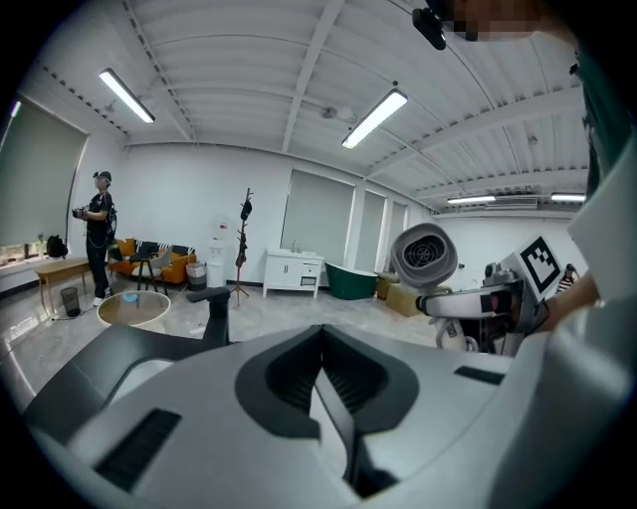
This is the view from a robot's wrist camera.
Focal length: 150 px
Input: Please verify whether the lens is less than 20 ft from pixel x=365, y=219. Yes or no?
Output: yes
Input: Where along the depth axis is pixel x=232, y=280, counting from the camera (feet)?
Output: 8.4 ft
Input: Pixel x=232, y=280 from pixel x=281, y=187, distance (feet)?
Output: 6.6 ft
